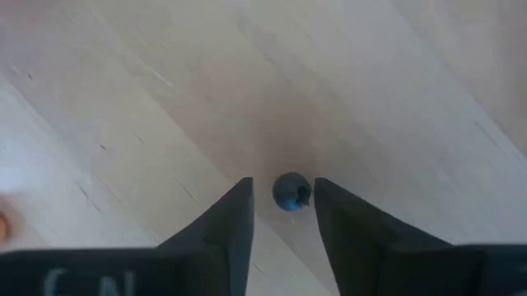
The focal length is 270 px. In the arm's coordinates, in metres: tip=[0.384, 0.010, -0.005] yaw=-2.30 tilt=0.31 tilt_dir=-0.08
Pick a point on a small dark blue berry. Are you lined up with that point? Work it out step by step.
Small dark blue berry: at (290, 191)
Where the gripper would land: (288, 192)
Error right in the image ≈ 0.001 m
Error up in the image ≈ 0.002 m
Image right, in the arm's axes = (cos(yaw), sin(yaw)) = (cos(-2.30), sin(-2.30)) = (-0.666, -0.746)
Image up, in the arm's axes = (-sin(yaw), cos(yaw)) = (0.746, -0.666)
Move = error right × image right + error up × image up = 0.001 × (-0.666, -0.746) + 0.002 × (0.746, -0.666) = (0.001, -0.002) m
Goal = tip + move = (0.384, 0.010) + (0.001, -0.002) = (0.385, 0.008) m
Length of the move = √(0.001² + (-0.002)²) = 0.002 m
Lined up (within 0.02 m)? 0.002 < 0.02, so yes
